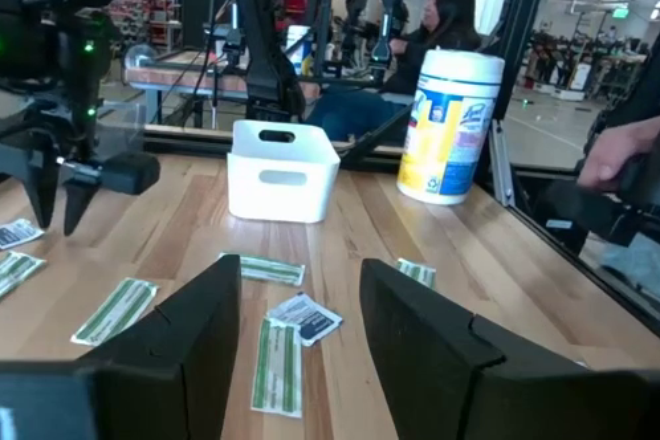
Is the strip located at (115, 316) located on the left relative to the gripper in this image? yes
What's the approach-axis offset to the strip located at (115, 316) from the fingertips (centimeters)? 20.5 centimeters
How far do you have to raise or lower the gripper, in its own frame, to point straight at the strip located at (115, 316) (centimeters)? 15.2 centimeters down
